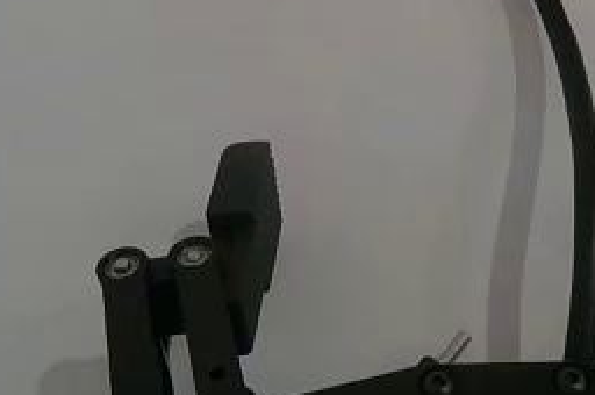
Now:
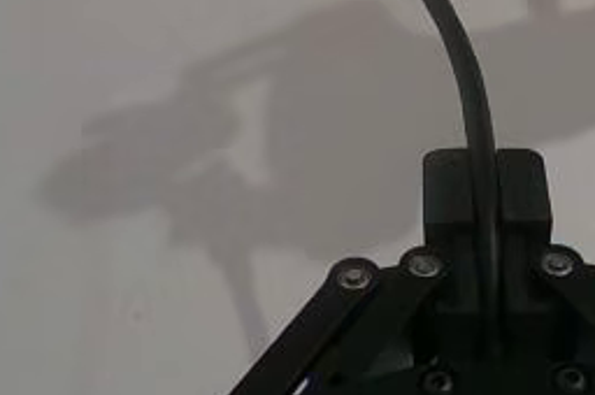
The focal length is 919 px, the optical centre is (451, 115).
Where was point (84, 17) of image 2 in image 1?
out of view
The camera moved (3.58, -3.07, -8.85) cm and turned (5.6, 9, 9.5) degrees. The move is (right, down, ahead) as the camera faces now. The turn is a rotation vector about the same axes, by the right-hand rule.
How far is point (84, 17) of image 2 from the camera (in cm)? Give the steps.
Match in image 1: out of view, so can't triangulate
Depth by eye ≈ 37.1 cm
